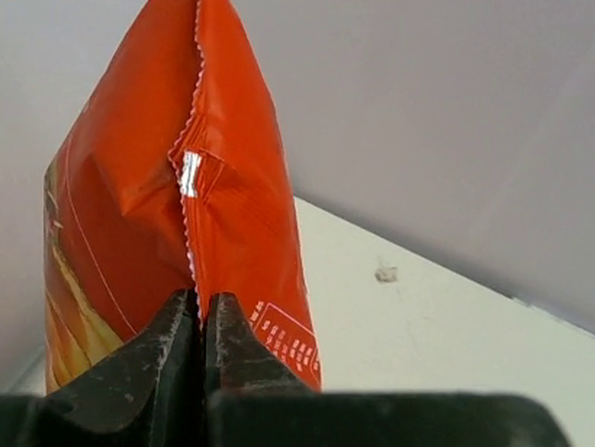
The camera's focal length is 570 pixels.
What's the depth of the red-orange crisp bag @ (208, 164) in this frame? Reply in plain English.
Relative to the camera, the red-orange crisp bag @ (208, 164) sits at a depth of 14.1 centimetres.
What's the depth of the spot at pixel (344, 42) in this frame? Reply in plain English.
Relative to the camera, the spot at pixel (344, 42) sits at a depth of 58.5 centimetres.
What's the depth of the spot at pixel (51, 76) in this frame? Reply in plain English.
Relative to the camera, the spot at pixel (51, 76) sits at a depth of 45.2 centimetres.
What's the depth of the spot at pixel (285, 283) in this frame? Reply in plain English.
Relative to the camera, the spot at pixel (285, 283) sits at a depth of 16.3 centimetres.
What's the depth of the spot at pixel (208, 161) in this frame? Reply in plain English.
Relative to the camera, the spot at pixel (208, 161) sits at a depth of 14.1 centimetres.
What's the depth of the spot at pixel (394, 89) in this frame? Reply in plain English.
Relative to the camera, the spot at pixel (394, 89) sits at a depth of 59.9 centimetres.
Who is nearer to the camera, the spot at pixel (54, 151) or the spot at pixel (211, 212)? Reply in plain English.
Looking at the spot at pixel (54, 151) and the spot at pixel (211, 212), the camera sits closer to the spot at pixel (211, 212).
